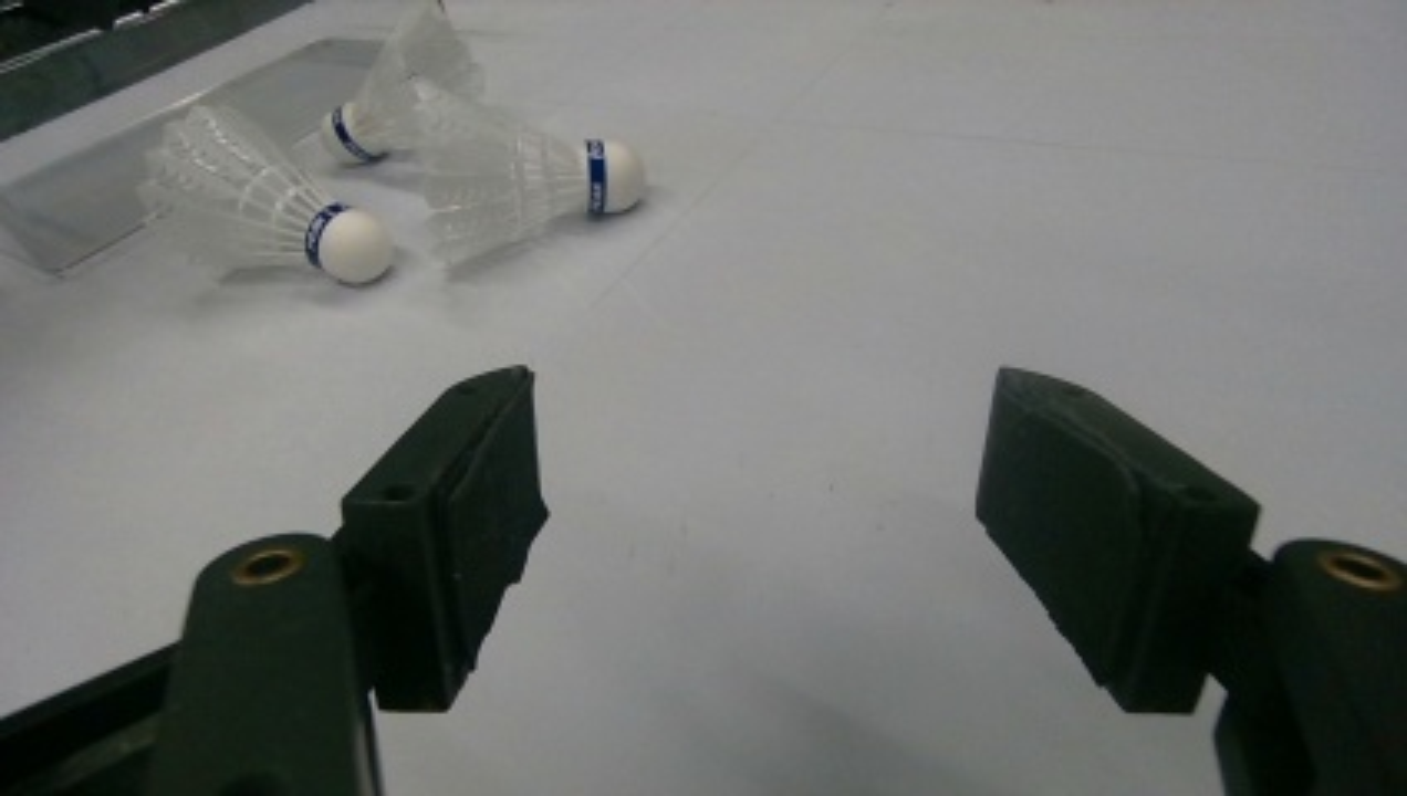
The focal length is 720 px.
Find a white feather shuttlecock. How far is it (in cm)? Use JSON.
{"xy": [509, 177], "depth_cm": 24.3}
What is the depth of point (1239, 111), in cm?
26.2
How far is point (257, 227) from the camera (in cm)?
25.4
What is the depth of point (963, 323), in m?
0.20
